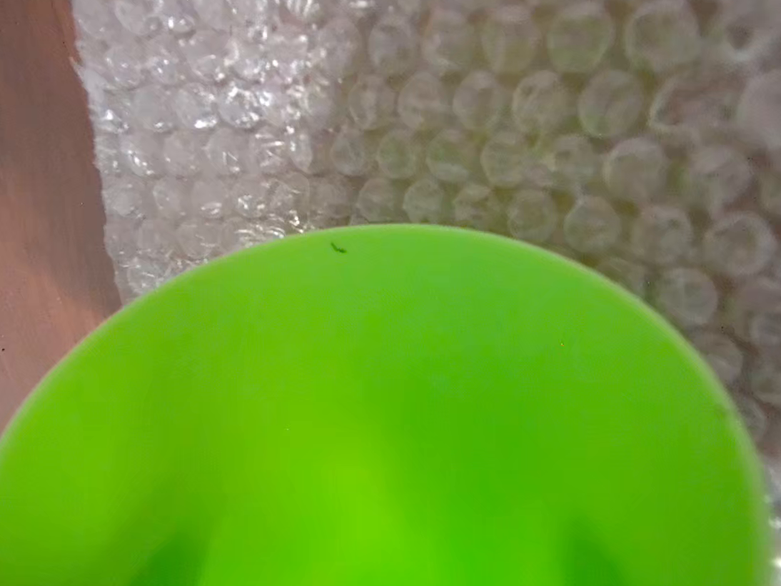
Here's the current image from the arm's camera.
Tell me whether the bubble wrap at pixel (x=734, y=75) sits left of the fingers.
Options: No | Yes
No
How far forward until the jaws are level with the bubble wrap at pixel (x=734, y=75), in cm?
0.6 cm
